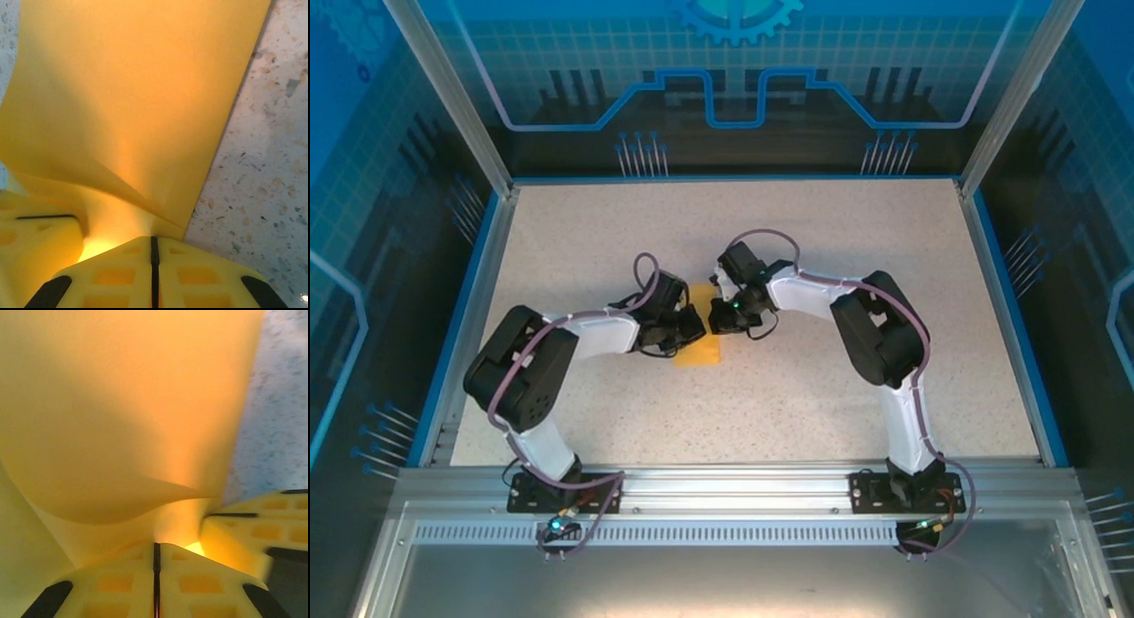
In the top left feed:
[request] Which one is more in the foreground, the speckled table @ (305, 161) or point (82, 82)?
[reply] the speckled table @ (305, 161)
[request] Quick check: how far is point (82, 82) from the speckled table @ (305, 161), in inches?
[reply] around 3.0 inches
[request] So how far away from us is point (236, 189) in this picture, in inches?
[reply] around 3.0 inches
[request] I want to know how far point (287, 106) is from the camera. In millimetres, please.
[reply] around 65 millimetres
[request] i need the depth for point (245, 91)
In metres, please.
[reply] around 0.069 metres
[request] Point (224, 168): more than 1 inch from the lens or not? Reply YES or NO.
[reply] YES
